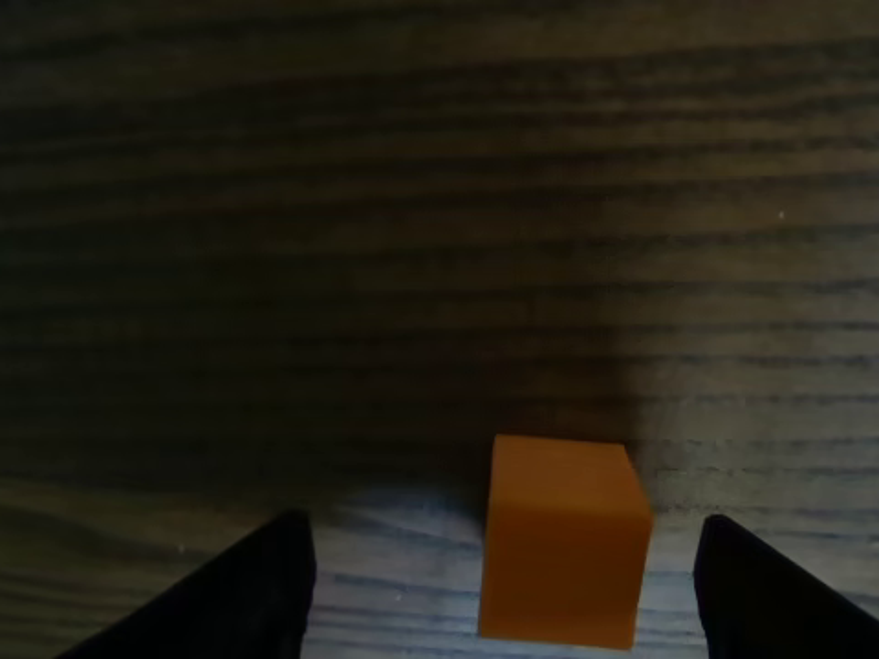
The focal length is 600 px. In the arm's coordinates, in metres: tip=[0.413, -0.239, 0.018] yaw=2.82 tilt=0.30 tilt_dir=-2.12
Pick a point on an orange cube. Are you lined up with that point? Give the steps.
Orange cube: pixel (561, 542)
Spot straight below the gripper: (499, 550)
Error right in the picture ~ 0.009 m
Error up in the picture ~ 0.003 m
Picture right, in the arm's axes = (cos(yaw), sin(yaw)) = (cos(2.82), sin(2.82)) = (-0.949, 0.316)
Picture up, in the arm's axes = (-sin(yaw), cos(yaw)) = (-0.316, -0.949)
Move = error right * picture right + error up * picture up = 0.009 * (-0.949, 0.316) + 0.003 * (-0.316, -0.949) = (-0.009, 0.000) m
Target = tip + move = (0.413, -0.239) + (-0.009, 0.000) = (0.404, -0.239) m
Distance to move = sqrt((-0.009)**2 + 0.000**2) = 0.009 m
Lined up (within 0.02 m)? 0.009 < 0.02, so yes
